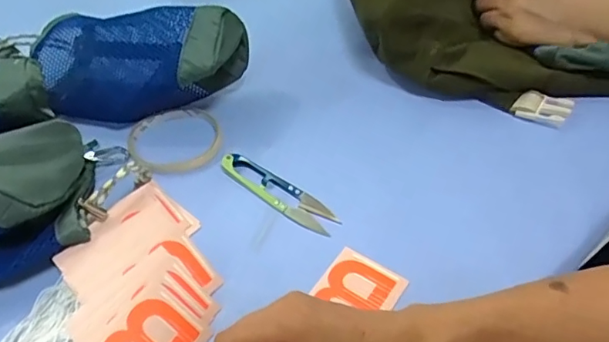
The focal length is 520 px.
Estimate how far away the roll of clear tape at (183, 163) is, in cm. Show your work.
Endpoints: (127, 150), (221, 132)
Actual size ~ 9.0 cm
Size in pixels = sqrt((221 - 127)**2 + (150 - 132)**2) = 96 px
Depth = focal length * actual size / size in pixels = 520 * 9.0 / 96 = 48.8 cm
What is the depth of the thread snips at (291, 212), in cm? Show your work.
Endpoints: (226, 154), (341, 224)
Actual size ~ 11.4 cm
Size in pixels = sqrt((341 - 226)**2 + (224 - 154)**2) = 135 px
Depth = focal length * actual size / size in pixels = 520 * 11.4 / 135 = 43.9 cm
